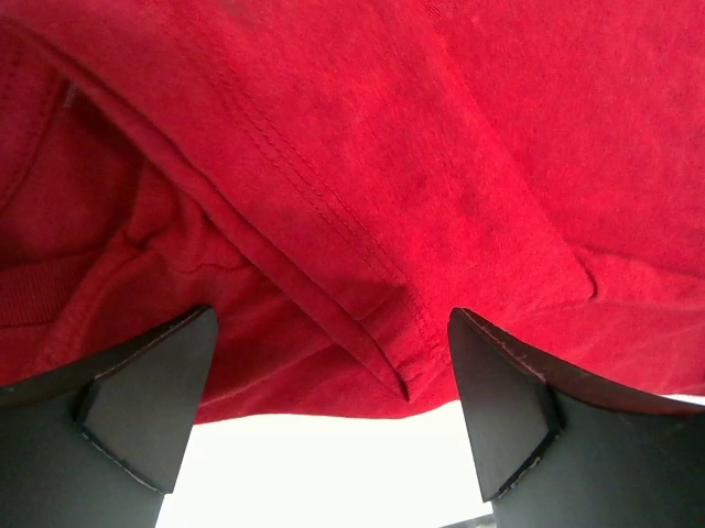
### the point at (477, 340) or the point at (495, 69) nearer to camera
The point at (477, 340) is the nearer one.

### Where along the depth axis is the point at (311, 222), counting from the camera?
The point at (311, 222) sits about 5.3 inches away.

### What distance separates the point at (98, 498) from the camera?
Estimated at 3.3 inches.

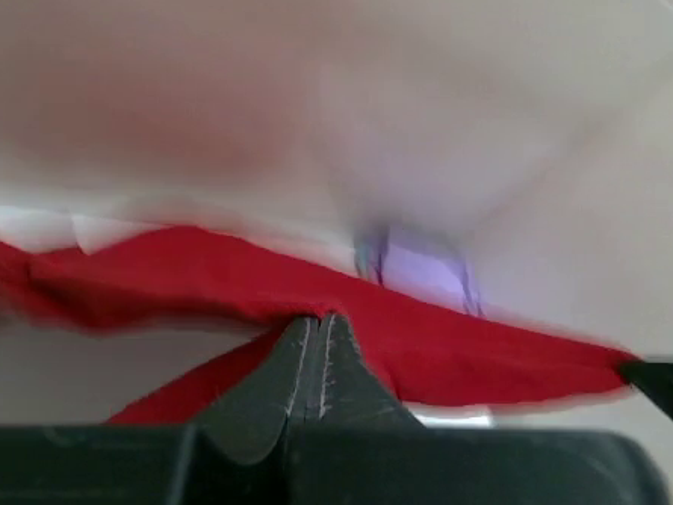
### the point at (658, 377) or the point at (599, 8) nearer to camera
The point at (658, 377) is the nearer one.

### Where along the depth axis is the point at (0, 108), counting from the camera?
The point at (0, 108) sits about 22.1 inches away.

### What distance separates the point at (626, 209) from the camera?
Estimated at 33.6 inches.

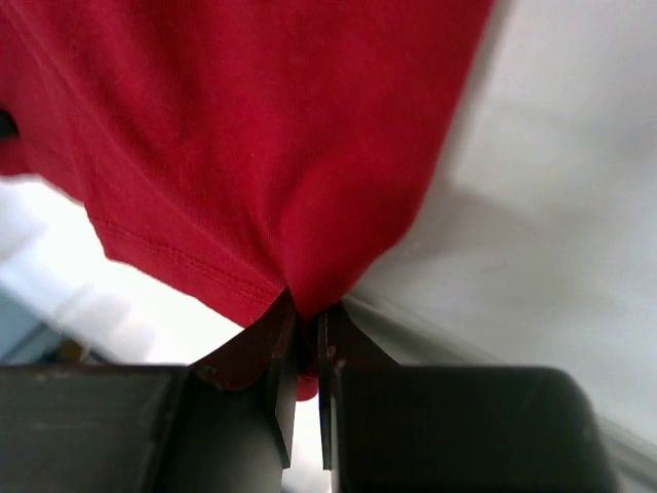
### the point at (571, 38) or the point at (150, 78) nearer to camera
The point at (571, 38) is the nearer one.

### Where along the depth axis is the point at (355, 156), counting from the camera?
The point at (355, 156) sits about 4.2 inches away.

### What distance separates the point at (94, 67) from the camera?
Estimated at 5.2 inches.

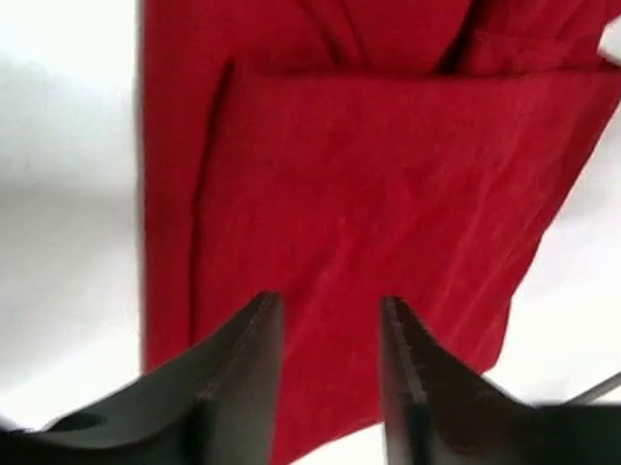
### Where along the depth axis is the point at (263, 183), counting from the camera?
The point at (263, 183) sits about 8.6 inches away.

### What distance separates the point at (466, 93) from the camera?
Estimated at 9.8 inches.

